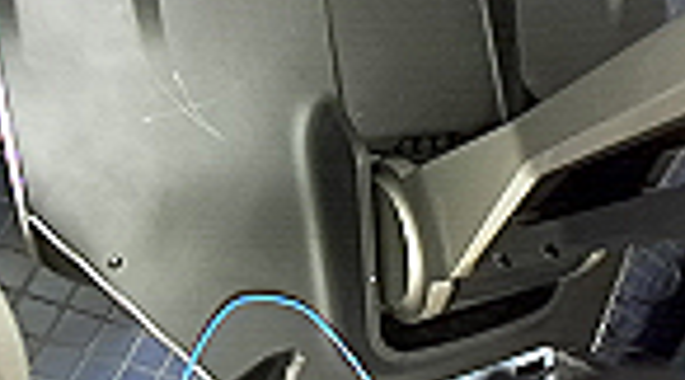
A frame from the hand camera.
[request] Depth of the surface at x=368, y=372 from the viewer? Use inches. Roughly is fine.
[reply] 14 in.
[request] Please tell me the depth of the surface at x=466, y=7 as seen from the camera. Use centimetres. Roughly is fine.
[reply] 45 cm.
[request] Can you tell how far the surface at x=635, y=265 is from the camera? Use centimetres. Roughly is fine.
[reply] 96 cm.
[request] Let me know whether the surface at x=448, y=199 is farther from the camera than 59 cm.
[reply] No.
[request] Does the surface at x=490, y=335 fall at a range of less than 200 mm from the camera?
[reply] No.
